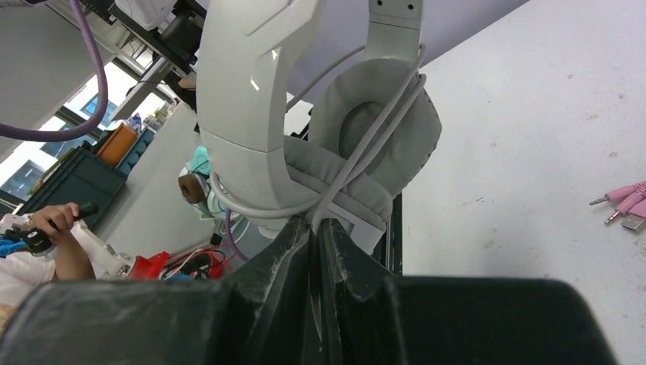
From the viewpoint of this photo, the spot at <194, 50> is 19.3 inches away.
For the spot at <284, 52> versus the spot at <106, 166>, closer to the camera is the spot at <284, 52>.
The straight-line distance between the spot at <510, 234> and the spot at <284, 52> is 13.0 inches.
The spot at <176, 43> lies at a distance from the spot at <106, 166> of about 79.6 inches.
